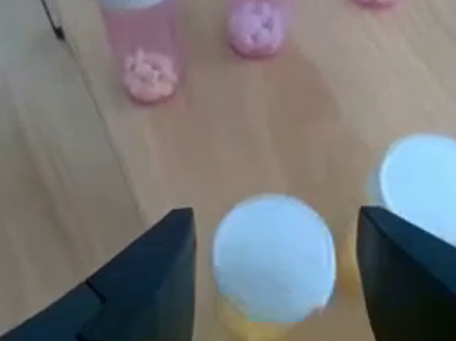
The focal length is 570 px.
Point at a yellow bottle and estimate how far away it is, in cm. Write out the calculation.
Position in the image: (273, 271)
Edge pixels: (213, 270), (335, 270)
Span in pixels = 335 - 213 = 122 px
True span ~ 2.6 cm
Distance from the camera = focal length * true span / span in pixels = 570 * 2.6 / 122 = 12.1 cm
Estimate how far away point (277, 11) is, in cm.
19.8
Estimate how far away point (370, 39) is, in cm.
22.5
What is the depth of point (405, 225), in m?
0.096
